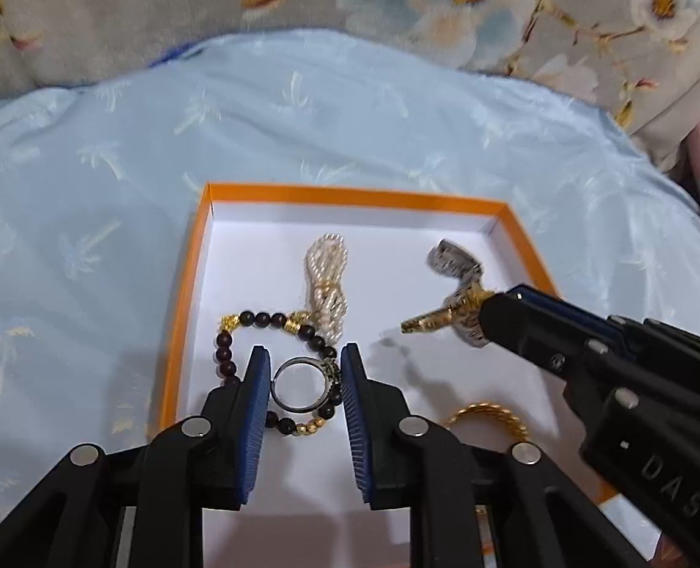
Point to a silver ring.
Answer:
(303, 385)

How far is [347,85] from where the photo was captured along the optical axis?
0.297m

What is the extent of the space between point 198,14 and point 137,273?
26.4 cm

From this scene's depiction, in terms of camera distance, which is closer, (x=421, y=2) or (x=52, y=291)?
(x=52, y=291)

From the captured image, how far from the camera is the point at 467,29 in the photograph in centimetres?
32.3

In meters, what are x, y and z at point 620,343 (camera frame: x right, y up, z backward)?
(0.096, -0.022, -0.106)

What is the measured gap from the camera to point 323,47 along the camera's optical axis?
30.9 centimetres

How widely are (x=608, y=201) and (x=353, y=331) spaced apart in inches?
12.13

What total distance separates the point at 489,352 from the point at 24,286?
27.8cm

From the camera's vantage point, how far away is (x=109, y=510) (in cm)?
5.7

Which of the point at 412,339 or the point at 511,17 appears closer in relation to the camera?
the point at 412,339

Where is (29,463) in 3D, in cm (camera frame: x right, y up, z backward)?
(-14.3, -8.8, -11.1)

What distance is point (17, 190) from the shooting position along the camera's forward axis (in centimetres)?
19.0

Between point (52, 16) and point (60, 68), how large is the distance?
0.063 m

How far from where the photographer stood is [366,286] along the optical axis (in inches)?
8.56

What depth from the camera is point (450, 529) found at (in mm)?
53

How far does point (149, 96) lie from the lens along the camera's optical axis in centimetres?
26.8

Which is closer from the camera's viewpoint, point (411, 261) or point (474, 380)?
point (474, 380)
